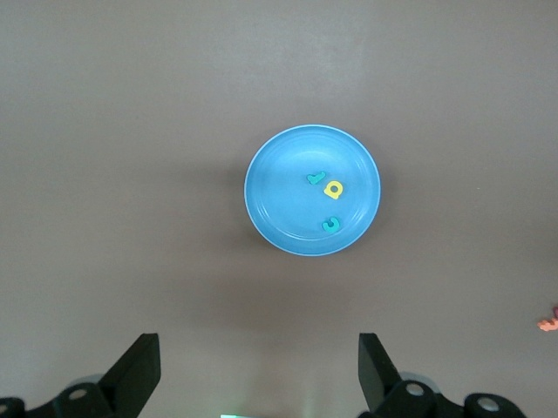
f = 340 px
- the blue plate located at (312, 182) depth value: 0.51 m
- true width of the blue plate located at (312, 182): 0.20 m
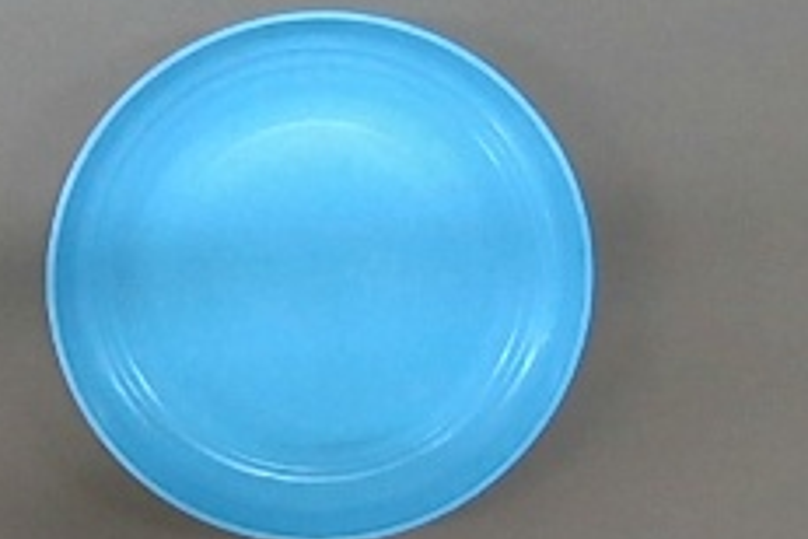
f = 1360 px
- the blue plate located at (320, 253) depth value: 0.51 m
